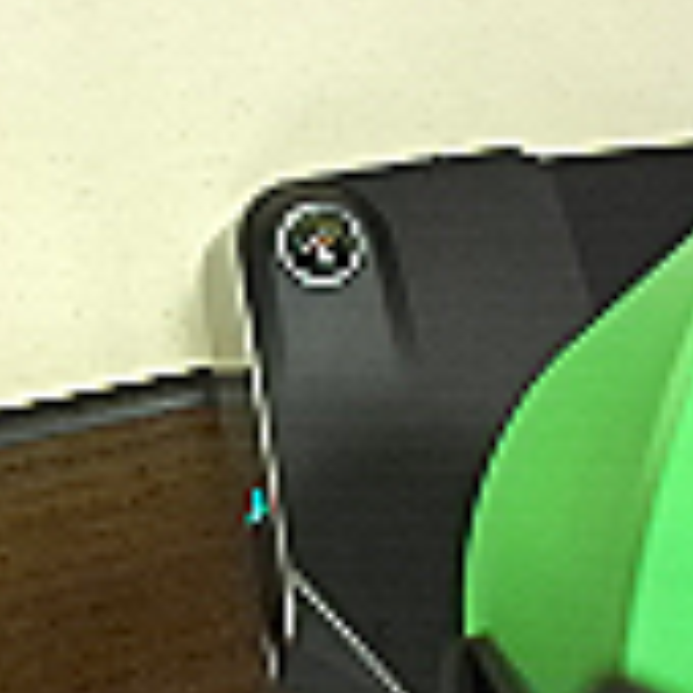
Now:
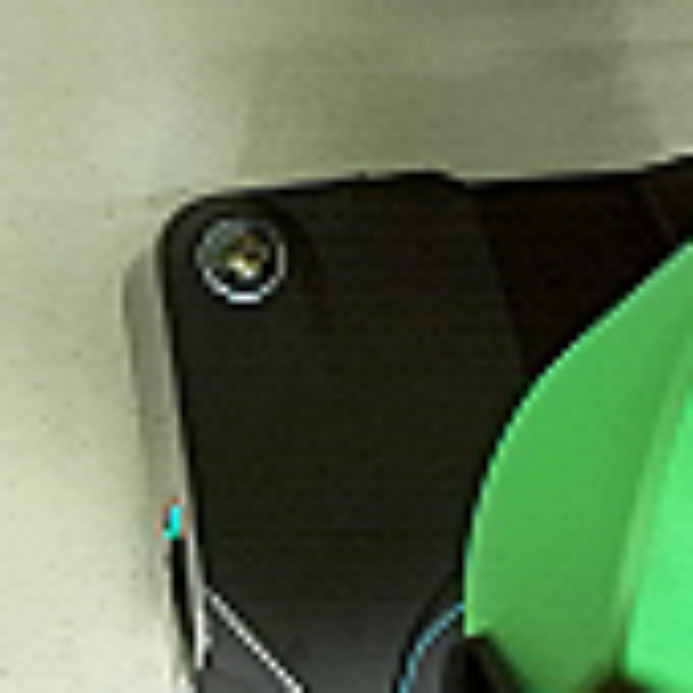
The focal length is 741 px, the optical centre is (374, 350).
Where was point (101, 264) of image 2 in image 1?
[178, 246]
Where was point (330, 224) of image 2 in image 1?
[405, 204]
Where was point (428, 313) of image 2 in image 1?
[505, 294]
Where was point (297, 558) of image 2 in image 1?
[377, 539]
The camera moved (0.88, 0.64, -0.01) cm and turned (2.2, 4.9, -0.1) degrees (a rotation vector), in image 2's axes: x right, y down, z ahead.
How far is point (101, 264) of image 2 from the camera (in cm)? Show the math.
Match in image 1: (178, 246)
Lens distortion: small
Without the rotation = (178, 246) rotated by (-2.2, -4.9, 0.1) degrees = (110, 272)
Disparity in x = 110 − 101 = 9 px, too small to triangulate
Estimated depth ≈ 75.4 cm
